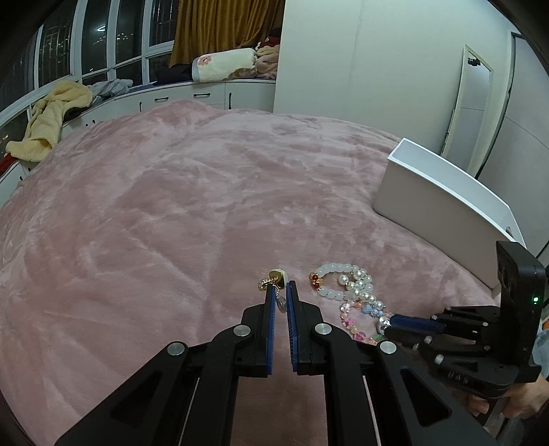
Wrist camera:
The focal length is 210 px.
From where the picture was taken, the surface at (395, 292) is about 21.2 centimetres away.
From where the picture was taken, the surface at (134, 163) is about 29.2 centimetres away.
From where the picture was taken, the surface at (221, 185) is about 29.0 centimetres away.
